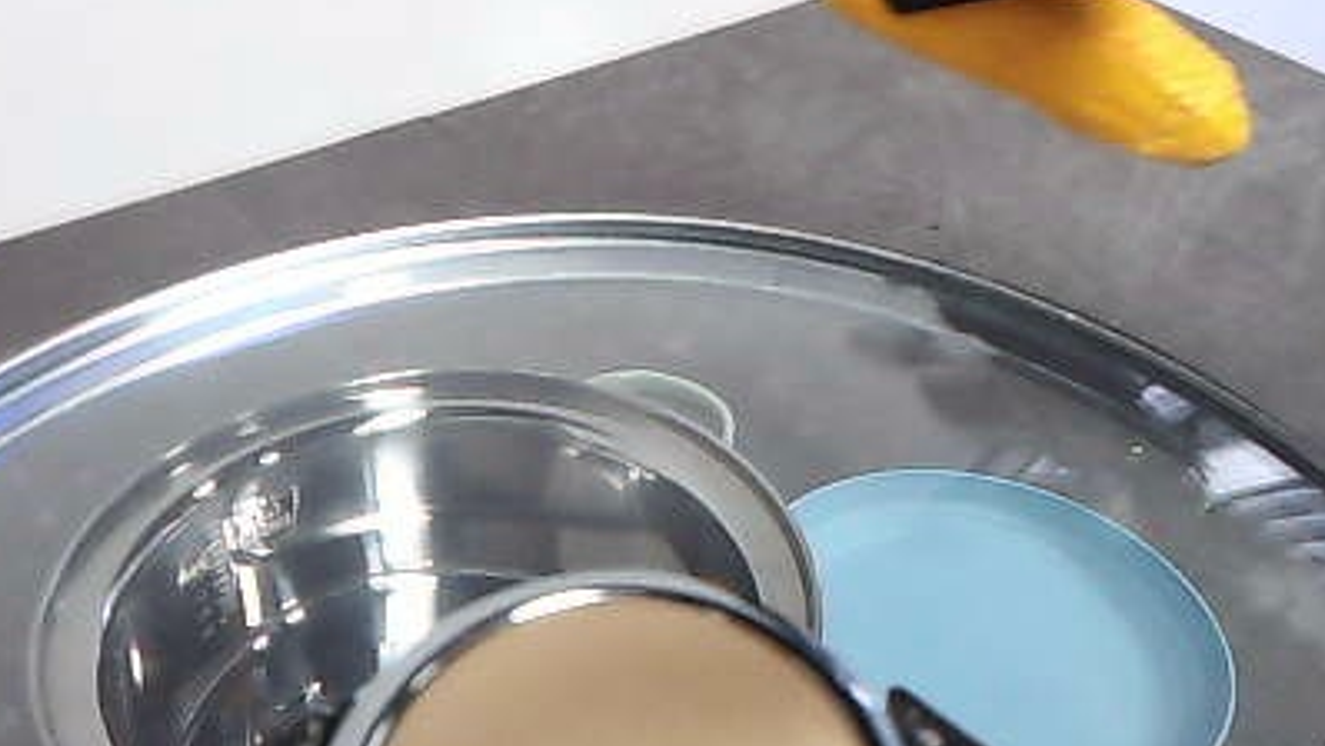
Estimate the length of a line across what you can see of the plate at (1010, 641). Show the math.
Actual span ≈ 19.5 cm
Opposite edges: (807, 494), (1222, 741)
Span in pixels = √((1222 − 807)² + (741 − 494)²) = 483 px
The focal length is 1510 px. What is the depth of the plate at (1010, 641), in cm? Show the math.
Depth = focal length × actual span ÷ span in pixels = 1510 × 19.5 ÷ 483 = 61.0 cm
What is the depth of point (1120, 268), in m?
0.859
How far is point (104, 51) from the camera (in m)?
0.851
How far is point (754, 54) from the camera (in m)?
1.074
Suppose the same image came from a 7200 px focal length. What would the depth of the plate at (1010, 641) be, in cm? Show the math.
Depth = focal length × actual span ÷ span in pixels = 7200 × 19.5 ÷ 483 = 290.7 cm
